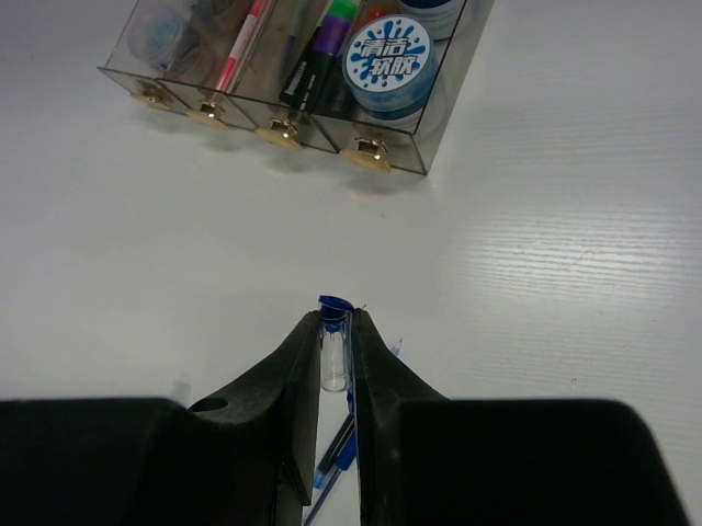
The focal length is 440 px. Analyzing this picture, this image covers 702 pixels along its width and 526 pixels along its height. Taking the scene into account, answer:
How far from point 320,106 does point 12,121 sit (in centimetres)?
42.7

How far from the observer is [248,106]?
34.6cm

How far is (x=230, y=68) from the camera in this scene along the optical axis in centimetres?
41.8

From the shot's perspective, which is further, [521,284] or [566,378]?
[521,284]

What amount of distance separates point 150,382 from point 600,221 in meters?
0.379

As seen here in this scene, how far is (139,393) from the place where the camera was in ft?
1.238

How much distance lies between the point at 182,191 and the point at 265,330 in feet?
0.549

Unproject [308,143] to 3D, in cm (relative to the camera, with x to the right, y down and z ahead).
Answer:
(-3.8, -10.5, 36.9)

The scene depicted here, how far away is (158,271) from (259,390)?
0.360 meters

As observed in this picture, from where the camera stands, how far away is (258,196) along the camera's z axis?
385 millimetres

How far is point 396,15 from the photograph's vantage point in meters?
0.295

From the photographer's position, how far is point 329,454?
1.025 ft

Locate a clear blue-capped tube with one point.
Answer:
(331, 355)

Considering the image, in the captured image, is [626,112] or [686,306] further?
[626,112]

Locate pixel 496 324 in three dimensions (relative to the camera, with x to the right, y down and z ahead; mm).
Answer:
(99, 41, 298)

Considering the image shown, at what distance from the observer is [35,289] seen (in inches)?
17.62

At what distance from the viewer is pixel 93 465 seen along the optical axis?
1.20 inches

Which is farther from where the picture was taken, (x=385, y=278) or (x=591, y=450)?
(x=385, y=278)
